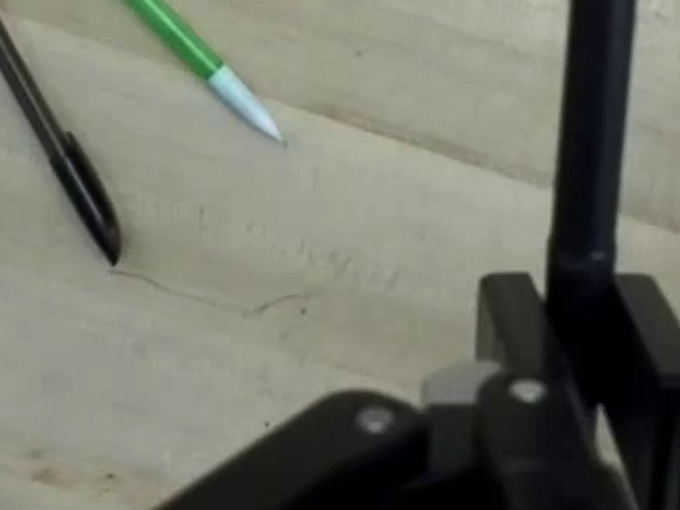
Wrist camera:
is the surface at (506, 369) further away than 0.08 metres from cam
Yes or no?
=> yes
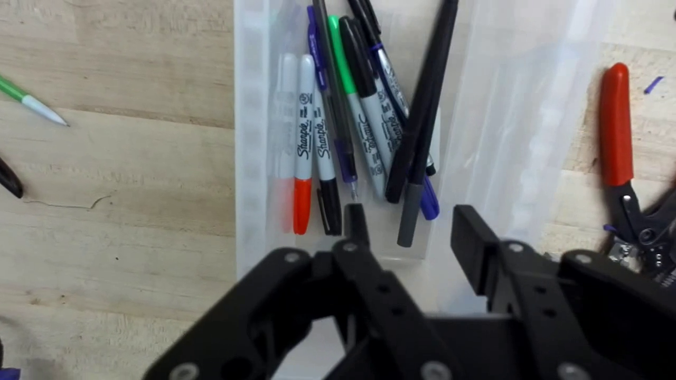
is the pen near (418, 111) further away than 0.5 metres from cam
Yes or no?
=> no
